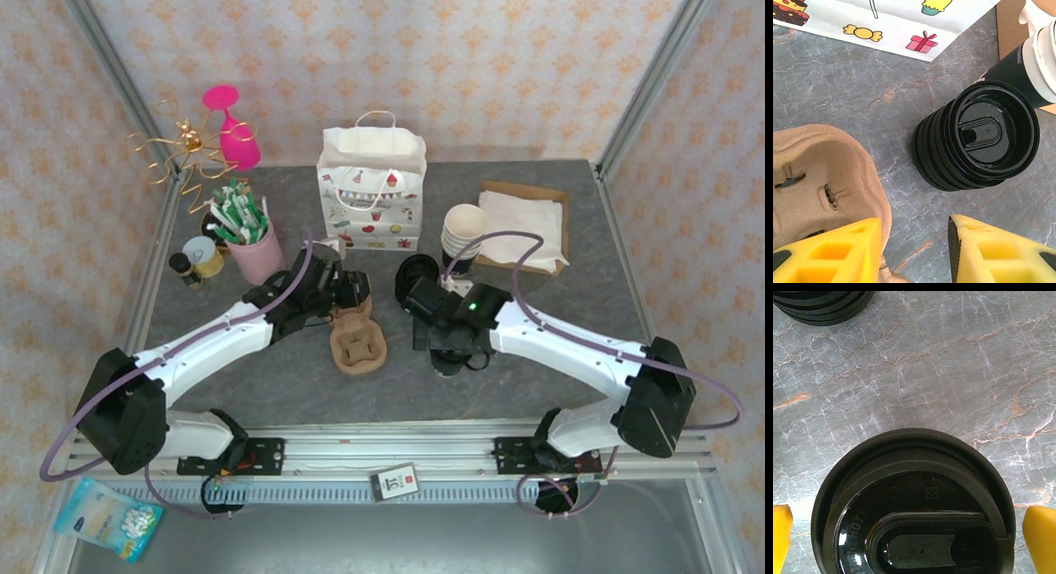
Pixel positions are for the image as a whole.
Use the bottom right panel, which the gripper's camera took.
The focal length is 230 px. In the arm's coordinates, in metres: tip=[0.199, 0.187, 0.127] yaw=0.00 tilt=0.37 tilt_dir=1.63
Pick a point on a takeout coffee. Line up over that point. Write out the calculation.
Takeout coffee: pixel (911, 491)
Spot straight below the gripper: (909, 517)
Gap right in the image ≈ 0.001 m
Gap up in the image ≈ 0.013 m
Image right, in the arm's axes = (cos(yaw), sin(yaw)) = (cos(0.00), sin(0.00)) = (1.000, 0.000)
Image up, in the arm's axes = (-sin(yaw), cos(yaw)) = (0.000, 1.000)
Move = gap right * image right + gap up * image up = 0.001 * (1.000, 0.000) + 0.013 * (0.000, 1.000) = (0.001, 0.013) m
Goal = tip + move = (0.199, 0.187) + (0.001, 0.013) = (0.200, 0.200) m
Length of the move = sqrt(0.001^2 + 0.013^2) = 0.013 m
Lined up already (within 0.02 m)? 0.013 < 0.02, so yes
